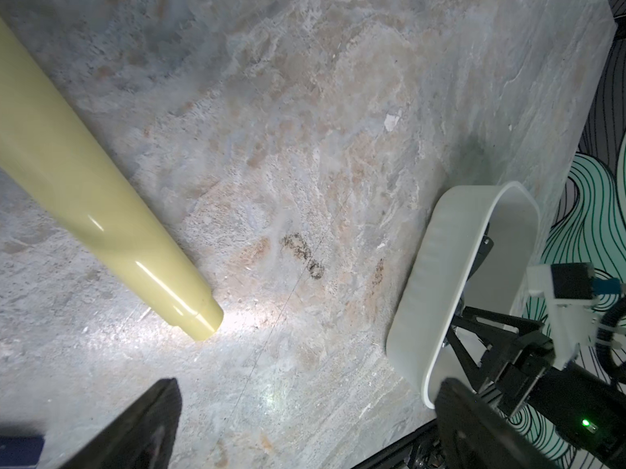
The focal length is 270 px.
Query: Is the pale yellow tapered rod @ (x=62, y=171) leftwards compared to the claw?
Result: Yep
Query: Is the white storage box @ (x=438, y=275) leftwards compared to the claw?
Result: Nope
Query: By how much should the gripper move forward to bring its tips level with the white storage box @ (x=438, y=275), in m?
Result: 0.173 m
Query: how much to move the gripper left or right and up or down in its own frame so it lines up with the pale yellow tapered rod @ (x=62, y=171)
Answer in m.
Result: Left 0.100 m and up 0.061 m
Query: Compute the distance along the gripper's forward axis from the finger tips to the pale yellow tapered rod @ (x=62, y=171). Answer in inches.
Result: 1.9 in
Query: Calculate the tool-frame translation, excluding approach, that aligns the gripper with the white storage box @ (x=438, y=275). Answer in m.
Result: Right 0.139 m and down 0.073 m
